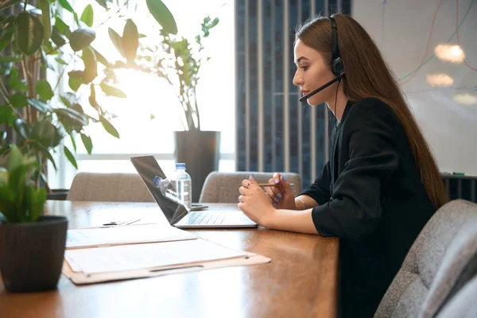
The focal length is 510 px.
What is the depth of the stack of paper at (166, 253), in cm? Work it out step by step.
Edge pixels: (71, 280), (270, 258)
Physical size: about 34.9 cm
Apparent size = sqrt((270 - 71)^2 + (280 - 258)^2) = 200 px
Depth = focal length * physical size / apparent size = 510 * 34.9 / 200 = 89.0 cm
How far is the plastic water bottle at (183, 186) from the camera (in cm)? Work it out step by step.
Edge pixels: (185, 163), (186, 208)
Physical size: about 18.8 cm
Apparent size = sqrt((186 - 185)^2 + (208 - 163)^2) = 45 px
Depth = focal length * physical size / apparent size = 510 * 18.8 / 45 = 213.1 cm
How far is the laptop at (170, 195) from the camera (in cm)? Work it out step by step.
Edge pixels: (132, 156), (247, 227)
Physical size: about 37.4 cm
Apparent size = sqrt((247 - 132)^2 + (227 - 156)^2) = 135 px
Depth = focal length * physical size / apparent size = 510 * 37.4 / 135 = 141.3 cm
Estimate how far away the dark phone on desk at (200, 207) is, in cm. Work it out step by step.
Edge pixels: (190, 207), (208, 207)
Physical size: about 5.9 cm
Apparent size = 208 - 190 = 18 px
Depth = focal length * physical size / apparent size = 510 * 5.9 / 18 = 167.2 cm
